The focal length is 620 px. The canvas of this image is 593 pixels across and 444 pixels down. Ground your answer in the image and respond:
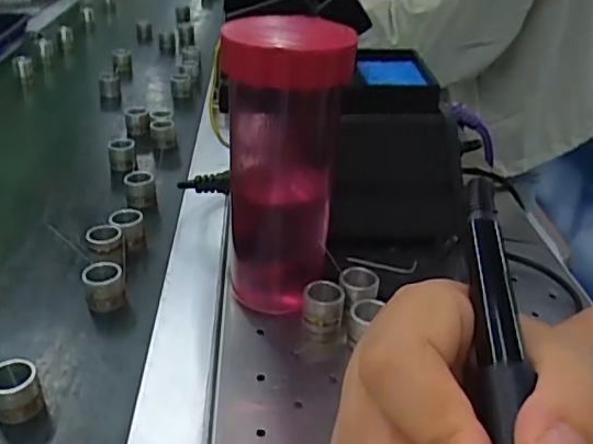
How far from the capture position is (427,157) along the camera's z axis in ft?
1.497

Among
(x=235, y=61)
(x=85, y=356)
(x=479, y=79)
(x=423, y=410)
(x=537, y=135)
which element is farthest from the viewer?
(x=537, y=135)

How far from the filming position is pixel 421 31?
78.3cm

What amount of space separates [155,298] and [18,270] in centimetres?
11.4

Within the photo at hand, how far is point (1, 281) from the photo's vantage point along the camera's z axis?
422mm

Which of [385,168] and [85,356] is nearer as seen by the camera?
[85,356]

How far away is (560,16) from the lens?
2.684 ft

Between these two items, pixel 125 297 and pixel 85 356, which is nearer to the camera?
pixel 85 356

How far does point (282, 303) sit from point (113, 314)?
4.28 inches

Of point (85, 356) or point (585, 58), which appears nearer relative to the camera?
point (85, 356)

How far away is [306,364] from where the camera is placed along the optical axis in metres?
0.352

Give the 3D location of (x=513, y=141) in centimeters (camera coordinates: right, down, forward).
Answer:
(32.2, -11.9, 93.8)

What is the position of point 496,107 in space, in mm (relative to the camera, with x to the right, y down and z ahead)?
(278, -158, 878)

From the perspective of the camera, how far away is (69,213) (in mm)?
504

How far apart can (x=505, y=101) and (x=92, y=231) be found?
2.098 feet

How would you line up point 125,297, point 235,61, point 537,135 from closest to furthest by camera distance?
1. point 235,61
2. point 125,297
3. point 537,135

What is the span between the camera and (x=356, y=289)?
38.4cm

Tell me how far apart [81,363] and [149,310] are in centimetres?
5.6

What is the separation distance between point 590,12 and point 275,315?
2.239 feet

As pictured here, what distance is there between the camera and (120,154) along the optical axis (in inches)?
23.56

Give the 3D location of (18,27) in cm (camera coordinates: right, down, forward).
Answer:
(-54.6, -38.1, 121.8)

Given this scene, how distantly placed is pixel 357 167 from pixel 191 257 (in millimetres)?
139

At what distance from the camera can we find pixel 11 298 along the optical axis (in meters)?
0.409
